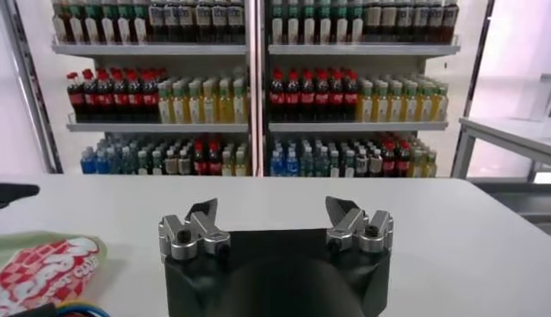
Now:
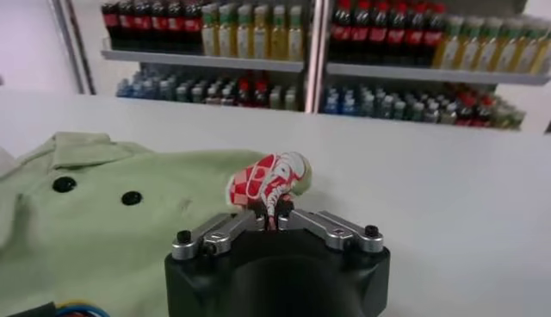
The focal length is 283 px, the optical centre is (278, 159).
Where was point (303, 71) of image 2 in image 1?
[248, 130]
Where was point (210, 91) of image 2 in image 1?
[168, 153]
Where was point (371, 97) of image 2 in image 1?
[309, 148]
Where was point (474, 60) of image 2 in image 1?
[387, 113]
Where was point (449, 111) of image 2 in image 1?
[376, 155]
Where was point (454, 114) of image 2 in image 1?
[380, 157]
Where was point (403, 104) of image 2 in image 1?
[337, 152]
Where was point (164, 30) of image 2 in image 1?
[125, 105]
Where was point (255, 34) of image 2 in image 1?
[205, 103]
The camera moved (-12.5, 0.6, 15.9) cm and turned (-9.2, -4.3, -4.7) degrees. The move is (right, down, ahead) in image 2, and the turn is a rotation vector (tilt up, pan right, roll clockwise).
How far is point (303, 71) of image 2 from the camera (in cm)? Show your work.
In image 1: (248, 130)
Lens distortion: small
With the camera's turn undone = (248, 130) rotated by (9.2, 4.3, 4.7) degrees = (273, 82)
Disparity in x = 273 - 303 = -30 px
Pixels from centre = 273 - 278 = -5 px
Depth = (focal length · move right - pixels from centre · move ahead) / disparity = (283 · (-12.5) - (-5) · 15.9) / (-30) = (-3537.5 - (-79.5)) / (-30) = -3458 / (-30) = 115.3 cm
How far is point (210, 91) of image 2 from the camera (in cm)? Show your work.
In image 1: (168, 153)
Lens distortion: small
With the camera's turn undone = (168, 153) rotated by (9.2, 4.3, 4.7) degrees = (193, 100)
Disparity in x = 193 - 210 = -17 px
Pixels from centre = 193 - 278 = -85 px
Depth = (focal length · move right - pixels from centre · move ahead) / disparity = (283 · (-12.5) - (-85) · 15.9) / (-17) = (-3537.5 - (-1351.5)) / (-17) = -2186 / (-17) = 128.6 cm
